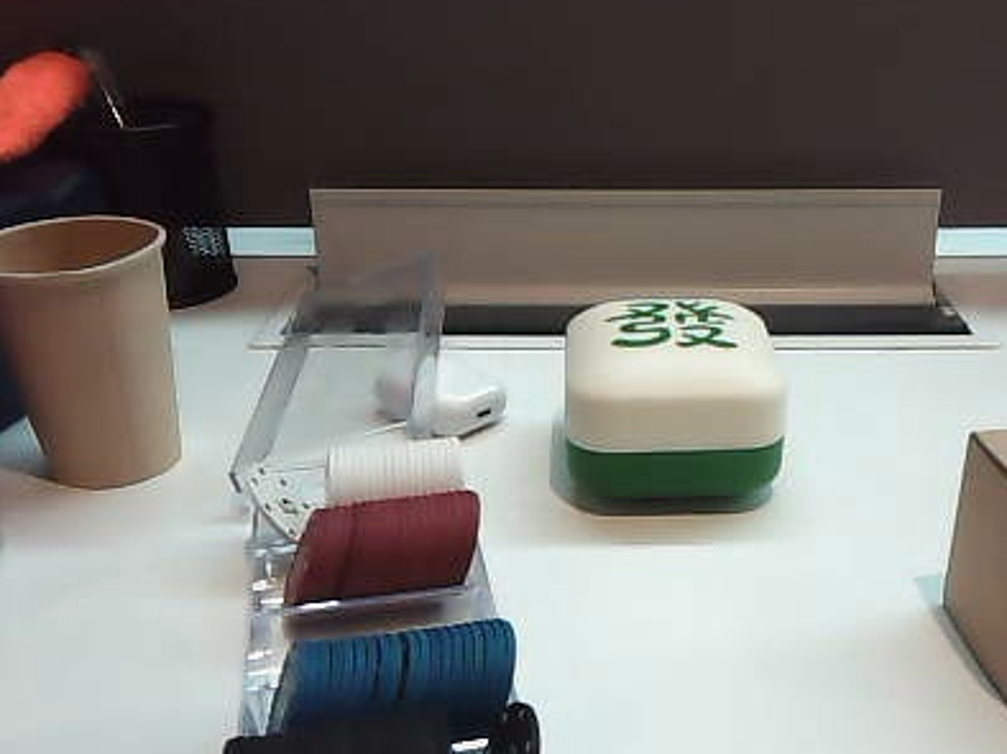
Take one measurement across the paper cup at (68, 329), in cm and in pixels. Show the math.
Real span ≈ 11.0 cm
Edge pixels: (60, 218), (80, 485)
Apparent span = √((80 − 60)² + (485 − 218)²) = 268 px
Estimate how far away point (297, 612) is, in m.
0.378
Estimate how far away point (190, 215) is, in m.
0.652
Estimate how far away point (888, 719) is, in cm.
35.1
